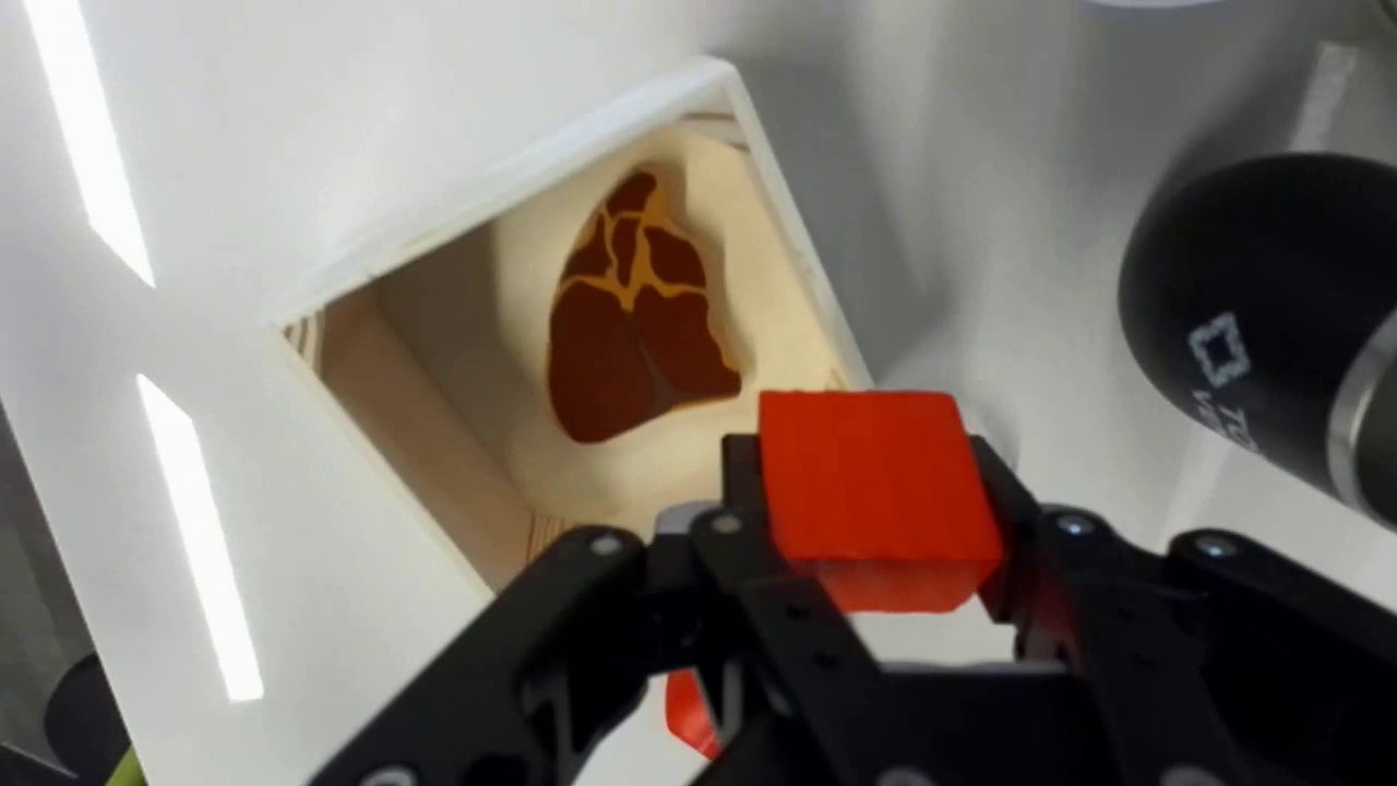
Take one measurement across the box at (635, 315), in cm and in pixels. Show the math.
True span: about 13.0 cm
Opposite edges: (370, 459), (802, 225)
Span in the image = sqrt((802 - 370)^2 + (459 - 225)^2) = 491 px
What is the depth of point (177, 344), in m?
0.257
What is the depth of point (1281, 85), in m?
0.265
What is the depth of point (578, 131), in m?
0.212
